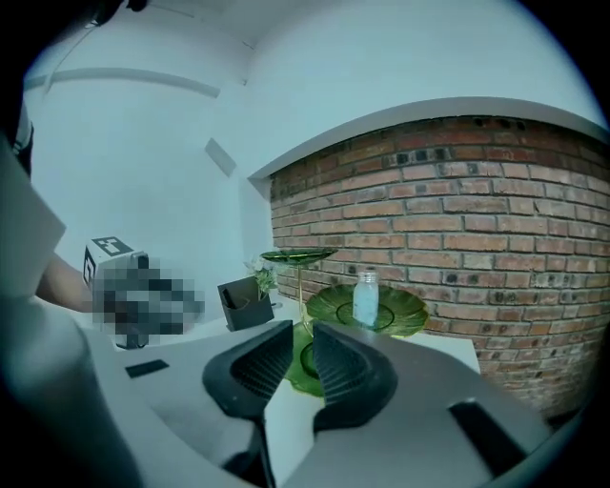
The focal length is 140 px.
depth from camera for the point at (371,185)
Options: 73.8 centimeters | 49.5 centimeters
49.5 centimeters
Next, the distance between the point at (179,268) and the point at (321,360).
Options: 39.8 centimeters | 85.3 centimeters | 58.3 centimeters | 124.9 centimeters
85.3 centimeters
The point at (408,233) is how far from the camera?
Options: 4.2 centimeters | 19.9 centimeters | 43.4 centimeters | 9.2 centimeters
43.4 centimeters
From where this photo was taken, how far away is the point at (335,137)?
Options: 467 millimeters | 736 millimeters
467 millimeters
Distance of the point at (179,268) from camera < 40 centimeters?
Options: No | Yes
No
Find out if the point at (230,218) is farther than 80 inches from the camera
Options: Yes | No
No
